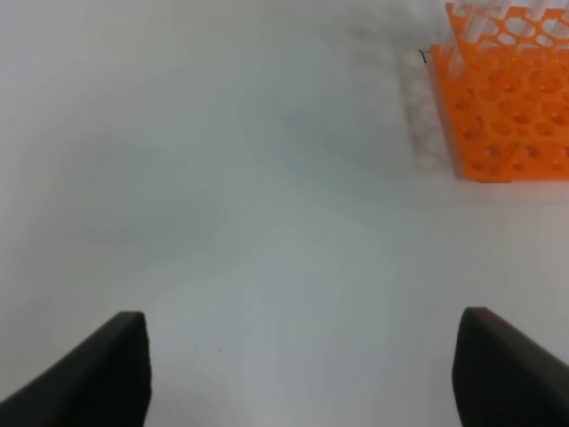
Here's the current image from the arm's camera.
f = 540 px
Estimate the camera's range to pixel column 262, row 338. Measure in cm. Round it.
36 centimeters
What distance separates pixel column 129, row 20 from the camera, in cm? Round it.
54 centimeters
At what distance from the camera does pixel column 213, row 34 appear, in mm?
540 millimeters
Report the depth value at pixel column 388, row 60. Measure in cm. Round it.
54 centimeters
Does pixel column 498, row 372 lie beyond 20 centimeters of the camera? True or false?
false
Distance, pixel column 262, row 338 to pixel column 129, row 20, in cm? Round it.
36 centimeters
